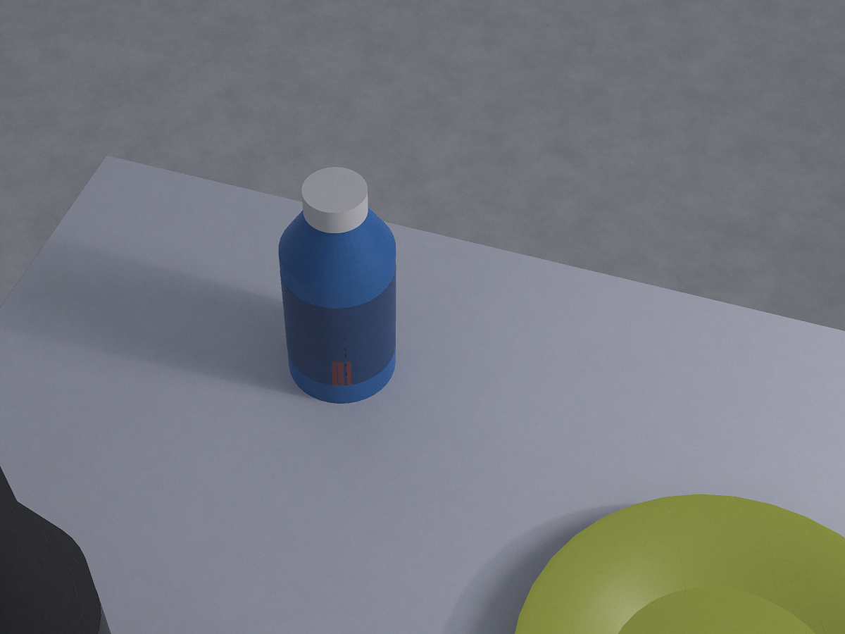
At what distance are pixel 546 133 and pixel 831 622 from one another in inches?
67.19

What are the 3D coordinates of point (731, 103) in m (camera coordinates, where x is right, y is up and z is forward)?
(0.530, 0.366, 2.307)

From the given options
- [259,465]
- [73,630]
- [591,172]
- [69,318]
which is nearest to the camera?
[73,630]

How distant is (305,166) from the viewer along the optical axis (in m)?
2.186

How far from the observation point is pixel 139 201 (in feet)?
2.554

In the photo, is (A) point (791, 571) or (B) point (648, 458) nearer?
(A) point (791, 571)

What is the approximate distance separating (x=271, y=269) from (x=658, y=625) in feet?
0.949

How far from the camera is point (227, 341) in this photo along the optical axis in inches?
28.00

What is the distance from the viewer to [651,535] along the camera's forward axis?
0.621 meters

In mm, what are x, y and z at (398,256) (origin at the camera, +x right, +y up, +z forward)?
(-13, 34, 754)

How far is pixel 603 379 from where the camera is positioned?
0.699 meters

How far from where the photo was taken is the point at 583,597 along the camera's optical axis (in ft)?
1.974

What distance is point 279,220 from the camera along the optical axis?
771 millimetres

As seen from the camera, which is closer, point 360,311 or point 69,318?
point 360,311

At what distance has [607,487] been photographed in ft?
2.149

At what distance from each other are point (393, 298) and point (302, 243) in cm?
6.0

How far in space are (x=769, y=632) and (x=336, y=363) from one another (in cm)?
23.8
